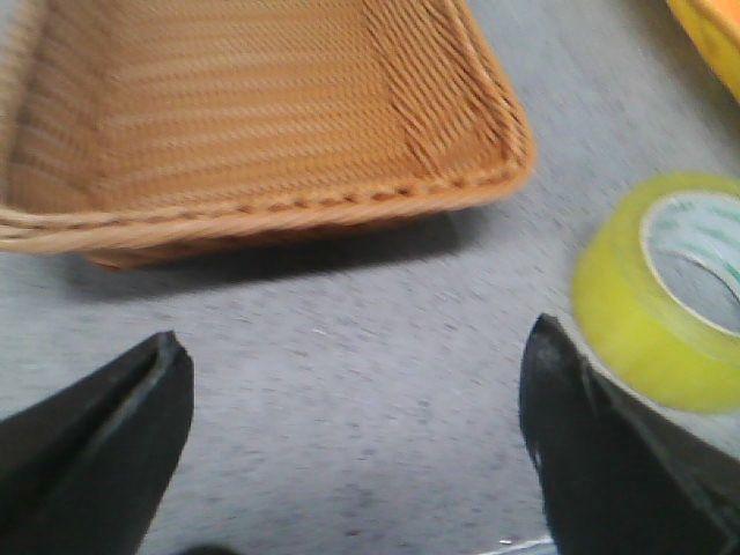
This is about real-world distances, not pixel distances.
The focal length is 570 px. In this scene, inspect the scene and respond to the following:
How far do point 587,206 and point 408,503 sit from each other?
0.195 m

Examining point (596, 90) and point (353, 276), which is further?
point (596, 90)

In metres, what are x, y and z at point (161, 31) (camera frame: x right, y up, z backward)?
(-0.137, 0.144, -0.373)

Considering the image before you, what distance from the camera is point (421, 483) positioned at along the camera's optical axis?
233 millimetres

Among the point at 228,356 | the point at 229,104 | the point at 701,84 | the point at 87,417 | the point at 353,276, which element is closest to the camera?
the point at 87,417

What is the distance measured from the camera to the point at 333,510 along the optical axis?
0.224 metres

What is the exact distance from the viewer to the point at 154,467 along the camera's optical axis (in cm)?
9.2

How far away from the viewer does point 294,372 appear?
10.04 inches

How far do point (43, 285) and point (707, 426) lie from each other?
313 mm

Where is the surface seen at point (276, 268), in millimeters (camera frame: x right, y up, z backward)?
(-47, -9, -286)

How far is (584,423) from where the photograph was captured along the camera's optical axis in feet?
0.293

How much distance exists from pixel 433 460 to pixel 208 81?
0.832 ft

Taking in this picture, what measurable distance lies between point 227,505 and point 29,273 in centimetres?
14.8

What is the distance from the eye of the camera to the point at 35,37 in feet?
0.945

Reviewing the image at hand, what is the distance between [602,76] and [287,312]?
28.4 centimetres

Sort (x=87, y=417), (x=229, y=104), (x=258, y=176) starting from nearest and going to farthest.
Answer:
(x=87, y=417) < (x=258, y=176) < (x=229, y=104)

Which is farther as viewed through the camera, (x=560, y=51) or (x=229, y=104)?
(x=560, y=51)

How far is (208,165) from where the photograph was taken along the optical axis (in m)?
0.309

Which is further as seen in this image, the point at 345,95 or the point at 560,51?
the point at 560,51

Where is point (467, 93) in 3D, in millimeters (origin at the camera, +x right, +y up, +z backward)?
(50, 82, -293)

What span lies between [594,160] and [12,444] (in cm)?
34.4

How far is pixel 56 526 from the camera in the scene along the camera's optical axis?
6.8cm

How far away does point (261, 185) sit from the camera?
0.304m
